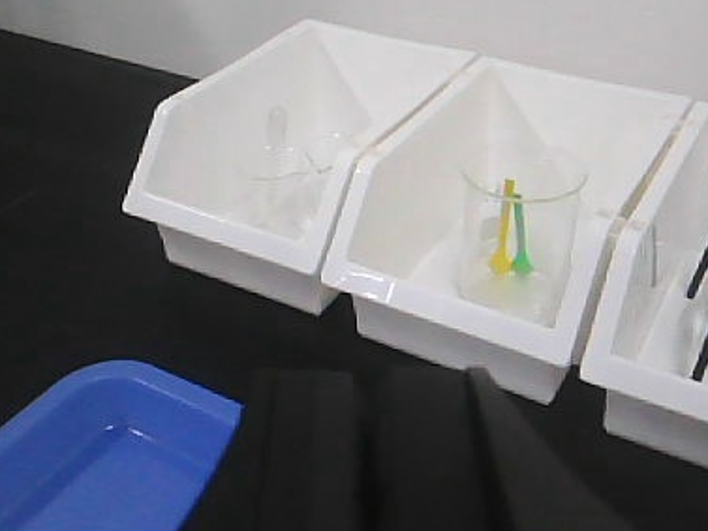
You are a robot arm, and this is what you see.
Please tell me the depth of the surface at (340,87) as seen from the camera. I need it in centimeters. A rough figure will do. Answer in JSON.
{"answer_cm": 75}
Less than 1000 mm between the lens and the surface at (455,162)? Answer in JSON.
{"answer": true}
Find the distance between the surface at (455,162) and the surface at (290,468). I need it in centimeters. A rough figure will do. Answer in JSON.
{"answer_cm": 57}
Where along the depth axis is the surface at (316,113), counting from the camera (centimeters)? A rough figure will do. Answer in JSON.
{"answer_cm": 75}
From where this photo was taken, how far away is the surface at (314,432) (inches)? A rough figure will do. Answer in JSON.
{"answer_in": 4}
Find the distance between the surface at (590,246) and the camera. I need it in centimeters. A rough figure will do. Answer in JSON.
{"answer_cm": 49}
